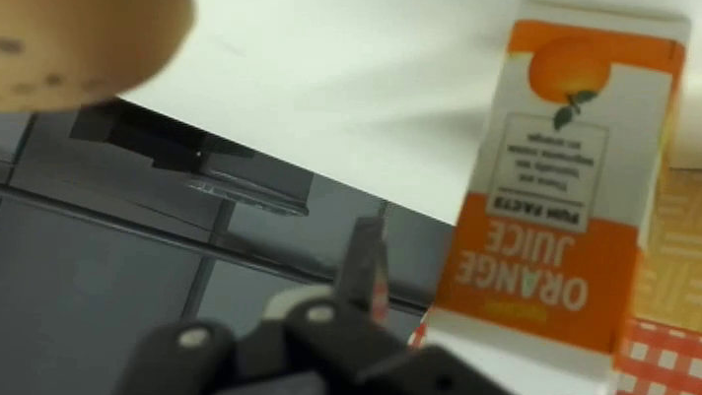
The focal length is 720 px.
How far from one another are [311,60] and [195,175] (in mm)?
1853

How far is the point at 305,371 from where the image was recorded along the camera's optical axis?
0.378 ft

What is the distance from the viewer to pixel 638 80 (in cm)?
14.7

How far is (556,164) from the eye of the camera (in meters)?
0.149

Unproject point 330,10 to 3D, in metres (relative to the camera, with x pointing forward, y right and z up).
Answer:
(0.213, -0.006, 0.056)

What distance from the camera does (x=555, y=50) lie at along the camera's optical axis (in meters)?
0.156

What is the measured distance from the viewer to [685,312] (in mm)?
222

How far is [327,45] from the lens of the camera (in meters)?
0.248

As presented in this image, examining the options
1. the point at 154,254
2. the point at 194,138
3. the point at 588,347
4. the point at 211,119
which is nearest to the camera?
the point at 588,347

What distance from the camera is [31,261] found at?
92.92 inches

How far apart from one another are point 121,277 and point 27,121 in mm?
566

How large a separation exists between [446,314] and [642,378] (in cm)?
10.5

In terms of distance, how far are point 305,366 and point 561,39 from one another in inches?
3.61

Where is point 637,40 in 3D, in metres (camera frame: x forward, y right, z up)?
(0.150, 0.062, 0.034)

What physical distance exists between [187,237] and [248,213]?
0.709ft

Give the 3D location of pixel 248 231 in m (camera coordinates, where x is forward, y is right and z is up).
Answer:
(2.606, -0.349, -0.117)

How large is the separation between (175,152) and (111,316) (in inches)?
29.22

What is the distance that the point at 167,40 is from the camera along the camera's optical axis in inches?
3.57

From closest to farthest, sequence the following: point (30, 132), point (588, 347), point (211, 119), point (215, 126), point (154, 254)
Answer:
point (588, 347) < point (211, 119) < point (215, 126) < point (30, 132) < point (154, 254)

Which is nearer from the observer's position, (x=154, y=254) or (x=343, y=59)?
(x=343, y=59)

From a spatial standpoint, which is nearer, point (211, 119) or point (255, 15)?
point (255, 15)

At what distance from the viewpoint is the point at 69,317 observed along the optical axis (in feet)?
7.948

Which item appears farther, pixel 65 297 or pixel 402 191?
pixel 65 297
